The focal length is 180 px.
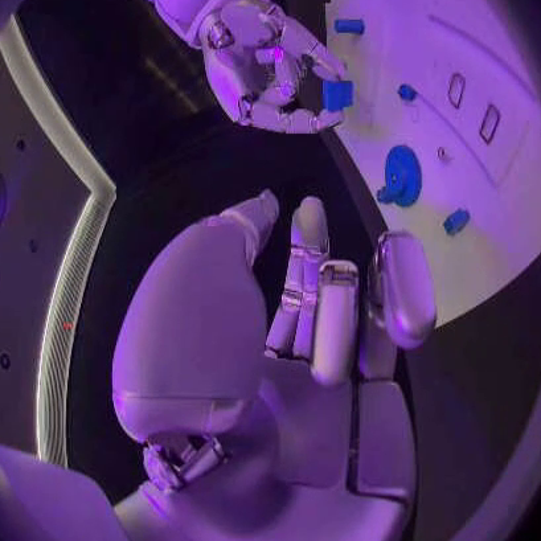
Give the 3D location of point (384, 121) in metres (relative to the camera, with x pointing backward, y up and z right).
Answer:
(-0.178, 0.153, 0.155)

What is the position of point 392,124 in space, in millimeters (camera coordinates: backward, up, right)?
(-166, 141, 157)

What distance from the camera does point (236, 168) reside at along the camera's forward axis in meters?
0.853

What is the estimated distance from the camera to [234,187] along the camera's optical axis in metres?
0.813

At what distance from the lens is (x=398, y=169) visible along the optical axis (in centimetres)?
16.5

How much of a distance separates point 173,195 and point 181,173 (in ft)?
0.459

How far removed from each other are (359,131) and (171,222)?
0.910 meters

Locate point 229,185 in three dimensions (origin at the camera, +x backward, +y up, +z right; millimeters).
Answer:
(-827, 333, -199)

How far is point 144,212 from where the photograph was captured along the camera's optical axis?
3.138ft

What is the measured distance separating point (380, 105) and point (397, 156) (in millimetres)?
68

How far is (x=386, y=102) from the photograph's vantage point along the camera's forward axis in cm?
15.8

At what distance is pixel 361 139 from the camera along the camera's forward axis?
25.1 cm

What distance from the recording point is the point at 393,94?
140 mm

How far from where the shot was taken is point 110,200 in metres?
1.207

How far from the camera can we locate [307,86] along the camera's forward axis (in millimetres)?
433
